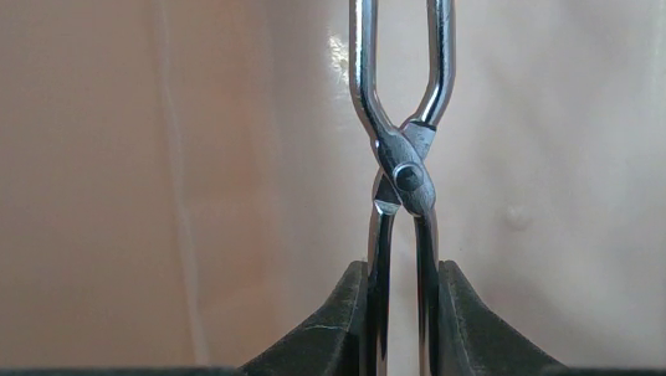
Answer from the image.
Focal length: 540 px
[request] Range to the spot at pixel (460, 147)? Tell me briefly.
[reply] Around 6.5 inches.
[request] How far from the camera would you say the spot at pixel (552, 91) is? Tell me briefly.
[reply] The depth is 6.2 inches.
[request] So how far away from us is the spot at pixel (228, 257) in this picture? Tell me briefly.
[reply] Estimated at 6.6 inches.
